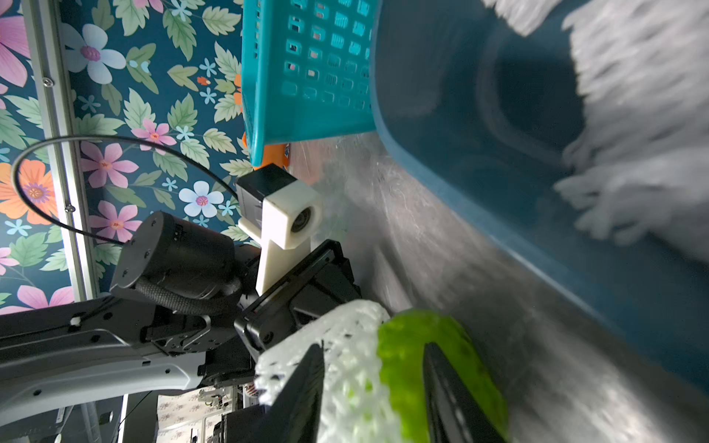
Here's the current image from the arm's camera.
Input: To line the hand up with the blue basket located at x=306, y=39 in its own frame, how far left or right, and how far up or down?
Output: Left 1.5 in, then up 4.3 in
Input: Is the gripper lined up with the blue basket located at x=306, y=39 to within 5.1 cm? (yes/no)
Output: No
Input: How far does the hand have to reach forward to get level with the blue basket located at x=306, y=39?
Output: 4.4 in
